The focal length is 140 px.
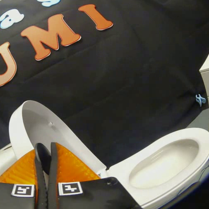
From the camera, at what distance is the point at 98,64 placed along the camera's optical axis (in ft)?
2.929

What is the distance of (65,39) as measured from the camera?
32.71 inches

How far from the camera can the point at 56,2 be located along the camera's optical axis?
805 millimetres

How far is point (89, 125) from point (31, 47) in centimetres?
75.4

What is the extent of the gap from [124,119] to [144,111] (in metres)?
0.170

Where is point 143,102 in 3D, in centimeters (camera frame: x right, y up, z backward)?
(29.7, 0.7, -98.0)

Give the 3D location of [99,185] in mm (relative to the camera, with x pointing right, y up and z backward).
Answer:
(4, -62, -77)

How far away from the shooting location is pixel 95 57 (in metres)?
0.888

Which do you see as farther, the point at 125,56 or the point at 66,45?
the point at 125,56

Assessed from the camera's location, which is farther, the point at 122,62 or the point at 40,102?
the point at 122,62

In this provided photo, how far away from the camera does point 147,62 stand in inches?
38.79

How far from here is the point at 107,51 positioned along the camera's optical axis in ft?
2.982

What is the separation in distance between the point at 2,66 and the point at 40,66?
1.035ft

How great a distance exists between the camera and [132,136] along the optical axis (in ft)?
3.193

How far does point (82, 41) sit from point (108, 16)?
38.2 centimetres

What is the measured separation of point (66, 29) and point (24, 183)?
1.049 metres

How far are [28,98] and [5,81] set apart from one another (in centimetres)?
23.9

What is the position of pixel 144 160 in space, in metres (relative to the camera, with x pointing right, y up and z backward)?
(0.177, -0.238, -0.466)

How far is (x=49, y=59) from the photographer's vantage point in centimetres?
81.6

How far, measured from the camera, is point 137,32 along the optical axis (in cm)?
96.8

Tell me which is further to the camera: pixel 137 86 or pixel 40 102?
pixel 137 86
